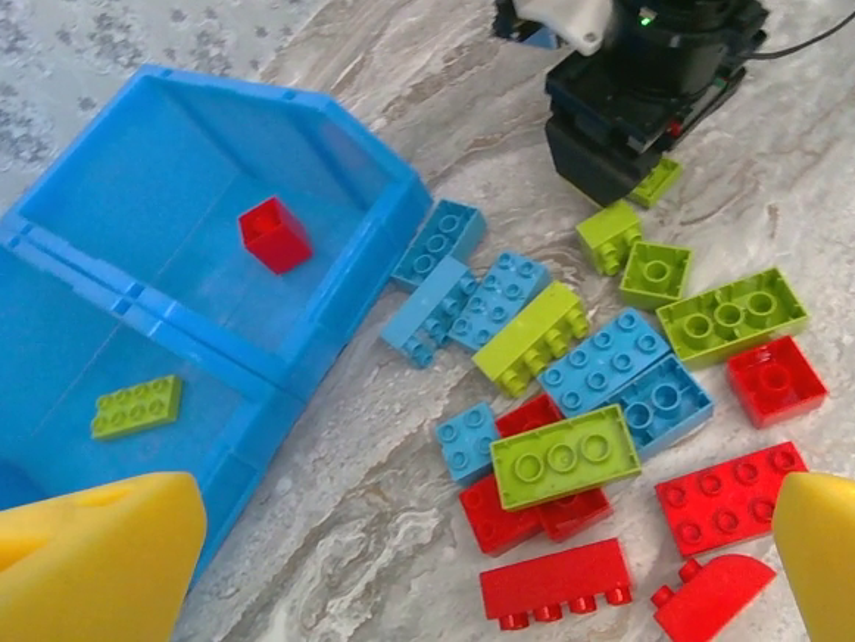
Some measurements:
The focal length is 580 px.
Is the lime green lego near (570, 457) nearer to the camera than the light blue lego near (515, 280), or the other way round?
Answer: The lime green lego
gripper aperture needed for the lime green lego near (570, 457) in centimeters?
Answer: 3.3 cm
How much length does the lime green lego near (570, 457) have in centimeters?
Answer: 6.5 cm
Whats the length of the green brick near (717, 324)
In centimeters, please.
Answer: 6.3 cm
